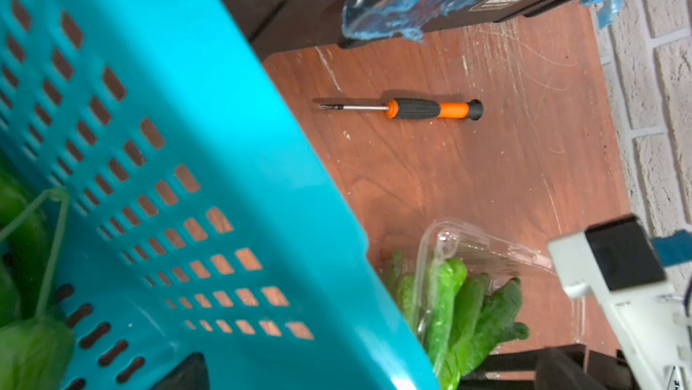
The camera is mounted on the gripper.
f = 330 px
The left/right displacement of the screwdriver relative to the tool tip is 27 millimeters to the right.
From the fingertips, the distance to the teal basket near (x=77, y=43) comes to 98 millimeters.
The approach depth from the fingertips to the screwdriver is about 159 millimeters.
